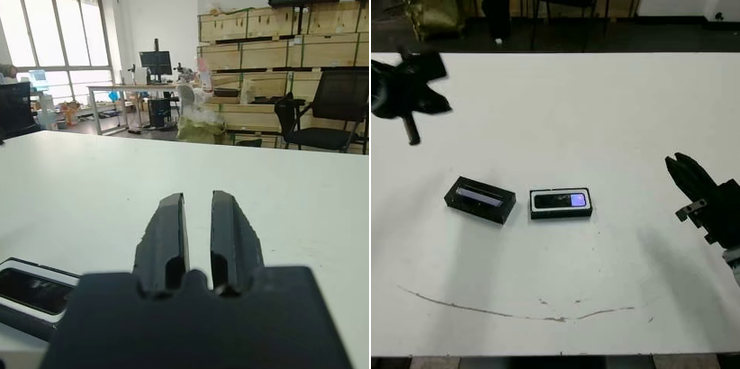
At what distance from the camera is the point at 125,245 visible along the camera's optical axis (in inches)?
11.90

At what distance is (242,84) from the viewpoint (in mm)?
3138

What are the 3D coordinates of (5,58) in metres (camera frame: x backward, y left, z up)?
(-3.949, 2.436, 1.706)

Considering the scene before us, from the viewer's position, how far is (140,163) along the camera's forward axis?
0.600 metres

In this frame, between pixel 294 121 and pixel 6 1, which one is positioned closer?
pixel 294 121

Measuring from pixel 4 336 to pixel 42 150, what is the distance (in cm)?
65.0

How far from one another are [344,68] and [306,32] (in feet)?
1.891

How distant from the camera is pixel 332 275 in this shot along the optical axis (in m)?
0.233

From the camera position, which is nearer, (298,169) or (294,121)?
(298,169)

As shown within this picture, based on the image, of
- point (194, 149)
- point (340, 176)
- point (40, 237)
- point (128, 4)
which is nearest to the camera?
point (40, 237)

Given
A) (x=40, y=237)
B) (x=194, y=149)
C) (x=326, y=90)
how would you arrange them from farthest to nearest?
(x=326, y=90) > (x=194, y=149) > (x=40, y=237)

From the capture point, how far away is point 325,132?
7.104 ft

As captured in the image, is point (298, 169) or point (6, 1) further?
point (6, 1)

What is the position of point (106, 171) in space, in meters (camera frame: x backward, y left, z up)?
(-0.561, 0.158, 0.026)

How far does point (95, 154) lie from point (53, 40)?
4.852 metres

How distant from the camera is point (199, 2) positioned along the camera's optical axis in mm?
3293

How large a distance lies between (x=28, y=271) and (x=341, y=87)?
8.573ft

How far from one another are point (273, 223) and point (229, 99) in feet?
9.749

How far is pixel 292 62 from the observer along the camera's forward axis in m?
2.712

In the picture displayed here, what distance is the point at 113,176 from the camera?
526mm

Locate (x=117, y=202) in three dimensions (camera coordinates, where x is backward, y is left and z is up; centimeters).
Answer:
(-41.5, 10.2, -2.7)

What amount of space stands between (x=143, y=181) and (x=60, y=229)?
0.181 m

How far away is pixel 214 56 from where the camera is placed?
3330 mm
